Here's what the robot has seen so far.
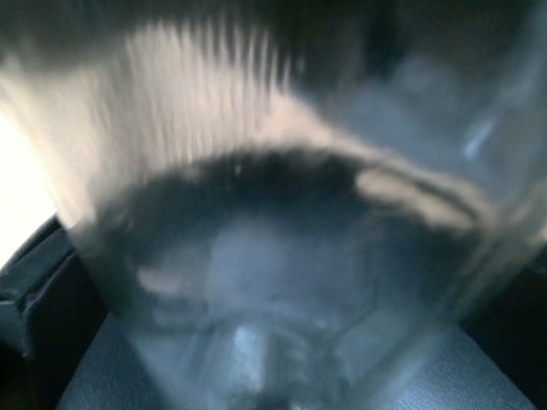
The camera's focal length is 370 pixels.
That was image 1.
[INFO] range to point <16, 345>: 57mm
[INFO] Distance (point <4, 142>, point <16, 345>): 273mm
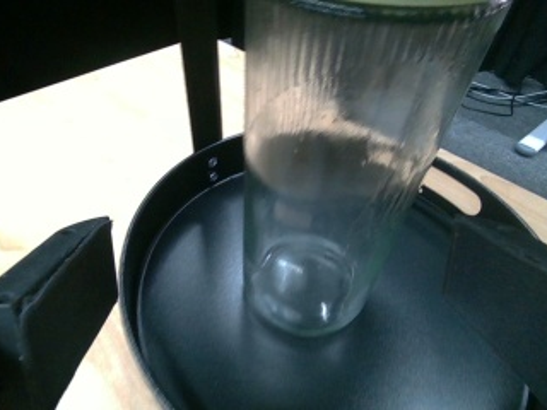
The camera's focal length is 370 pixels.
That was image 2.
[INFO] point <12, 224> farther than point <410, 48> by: 162mm
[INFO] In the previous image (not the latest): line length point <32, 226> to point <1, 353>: 188mm
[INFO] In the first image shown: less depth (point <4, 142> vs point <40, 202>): Point <40, 202>
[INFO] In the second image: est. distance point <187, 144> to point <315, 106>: 247mm
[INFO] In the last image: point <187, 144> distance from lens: 349mm
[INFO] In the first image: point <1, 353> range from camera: 57mm
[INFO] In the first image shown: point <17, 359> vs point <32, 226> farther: Point <32, 226>
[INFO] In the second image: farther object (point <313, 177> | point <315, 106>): Point <313, 177>
